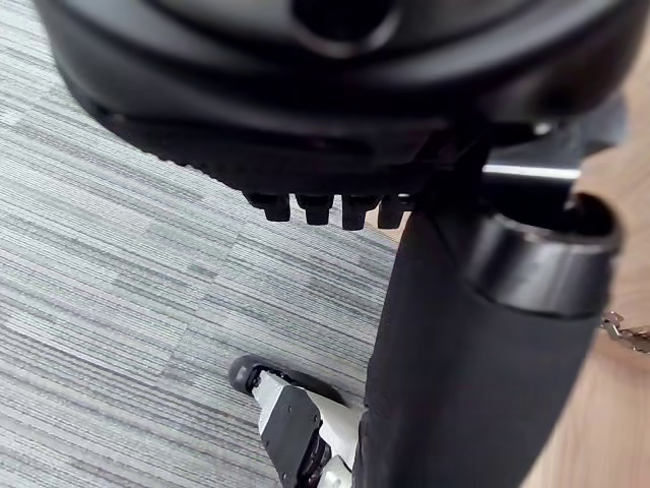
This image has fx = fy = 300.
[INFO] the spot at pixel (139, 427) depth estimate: 0.44 m
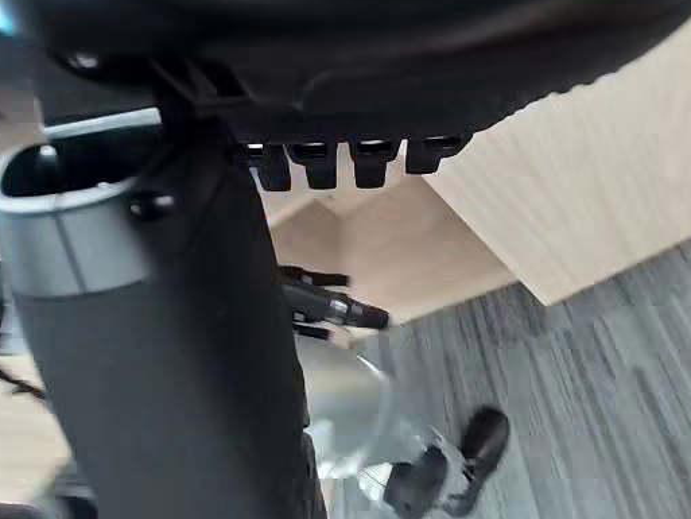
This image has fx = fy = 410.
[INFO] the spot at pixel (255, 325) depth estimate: 0.06 m
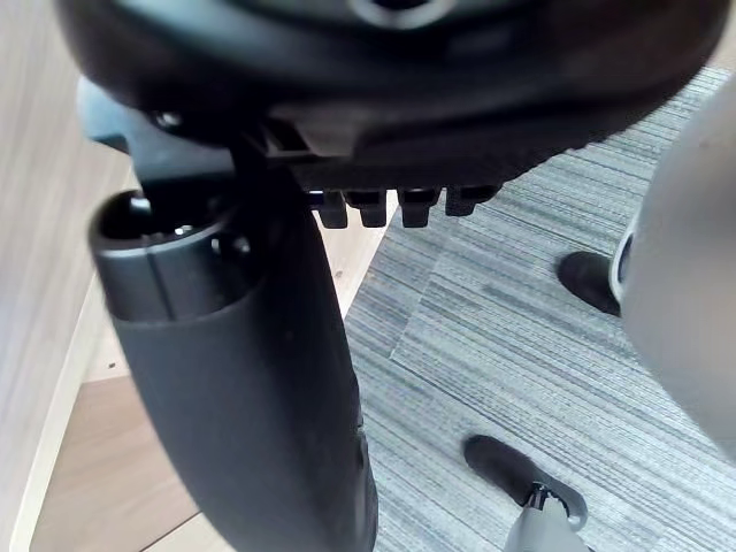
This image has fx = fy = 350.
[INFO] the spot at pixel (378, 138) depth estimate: 0.05 m
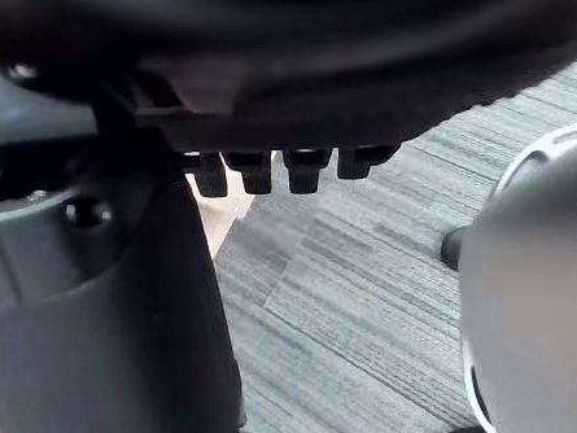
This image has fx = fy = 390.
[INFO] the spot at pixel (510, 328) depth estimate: 0.11 m
